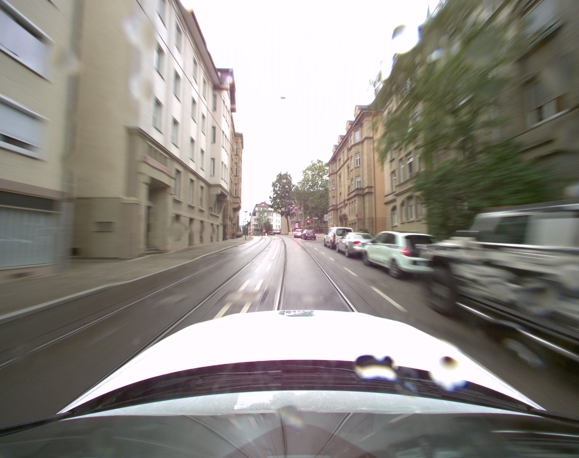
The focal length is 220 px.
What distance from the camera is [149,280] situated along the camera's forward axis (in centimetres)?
670

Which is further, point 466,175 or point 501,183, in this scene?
point 466,175

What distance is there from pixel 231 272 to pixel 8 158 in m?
6.98

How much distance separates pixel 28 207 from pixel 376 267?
1175 centimetres

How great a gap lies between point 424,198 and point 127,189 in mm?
14096

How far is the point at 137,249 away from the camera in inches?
429

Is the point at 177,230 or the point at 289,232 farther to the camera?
the point at 289,232

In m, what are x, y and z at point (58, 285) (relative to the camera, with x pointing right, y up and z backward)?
(-6.22, -1.51, -5.73)

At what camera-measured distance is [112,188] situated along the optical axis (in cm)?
1102

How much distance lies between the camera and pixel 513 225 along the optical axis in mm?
2869

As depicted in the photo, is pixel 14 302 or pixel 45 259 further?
pixel 45 259

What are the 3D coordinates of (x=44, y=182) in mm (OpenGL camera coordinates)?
(-8023, 1431, -6972)

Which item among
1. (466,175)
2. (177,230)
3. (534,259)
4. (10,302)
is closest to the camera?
(534,259)

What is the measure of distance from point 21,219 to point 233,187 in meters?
29.9

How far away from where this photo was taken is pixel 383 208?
28.5 metres

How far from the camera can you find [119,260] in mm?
10385

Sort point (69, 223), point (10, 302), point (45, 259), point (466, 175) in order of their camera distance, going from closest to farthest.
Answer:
1. point (10, 302)
2. point (45, 259)
3. point (69, 223)
4. point (466, 175)

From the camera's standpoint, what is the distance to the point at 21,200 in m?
6.42

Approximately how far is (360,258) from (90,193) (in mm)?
14183

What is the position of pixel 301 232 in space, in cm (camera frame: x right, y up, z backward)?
(128, -86, -3713)

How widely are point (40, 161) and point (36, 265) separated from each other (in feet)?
10.6

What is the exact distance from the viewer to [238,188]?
117 ft

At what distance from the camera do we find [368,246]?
9306 millimetres
